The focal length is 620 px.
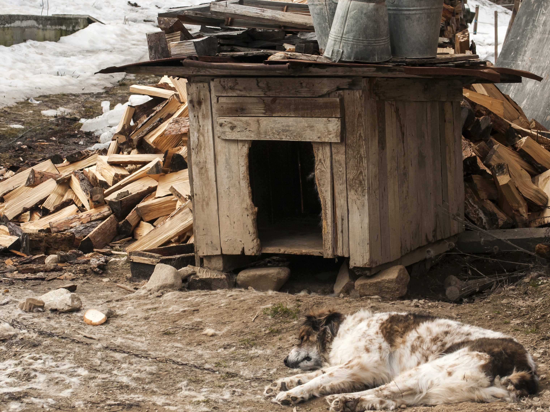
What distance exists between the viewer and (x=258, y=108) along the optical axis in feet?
17.6

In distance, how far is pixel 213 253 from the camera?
5793 mm

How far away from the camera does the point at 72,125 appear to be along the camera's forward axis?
444 inches

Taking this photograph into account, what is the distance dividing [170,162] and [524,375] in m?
5.42

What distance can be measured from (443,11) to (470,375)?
6450 mm

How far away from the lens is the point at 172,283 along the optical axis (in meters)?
5.72

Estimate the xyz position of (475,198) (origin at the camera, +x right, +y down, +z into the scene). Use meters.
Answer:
(2.28, -0.08, 6.99)

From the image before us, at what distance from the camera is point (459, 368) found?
3.36m

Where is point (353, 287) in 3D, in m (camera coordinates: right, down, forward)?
(0.71, 0.74, 5.54)

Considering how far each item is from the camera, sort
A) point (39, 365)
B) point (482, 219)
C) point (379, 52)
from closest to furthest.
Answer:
point (39, 365)
point (379, 52)
point (482, 219)

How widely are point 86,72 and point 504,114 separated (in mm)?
9689

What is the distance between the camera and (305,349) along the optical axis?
4.05m

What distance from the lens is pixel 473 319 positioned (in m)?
4.85

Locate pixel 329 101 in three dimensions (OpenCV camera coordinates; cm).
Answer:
(45, -87, 512)

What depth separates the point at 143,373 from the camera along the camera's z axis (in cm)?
399

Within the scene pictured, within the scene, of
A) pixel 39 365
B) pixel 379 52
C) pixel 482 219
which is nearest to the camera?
pixel 39 365

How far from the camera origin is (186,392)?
12.1ft

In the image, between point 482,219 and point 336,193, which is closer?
point 336,193

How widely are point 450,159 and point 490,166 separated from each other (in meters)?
1.03

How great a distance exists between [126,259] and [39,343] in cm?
232

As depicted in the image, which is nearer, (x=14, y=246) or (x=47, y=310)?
(x=47, y=310)

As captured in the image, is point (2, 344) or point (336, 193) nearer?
point (2, 344)

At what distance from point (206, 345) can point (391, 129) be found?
248 centimetres
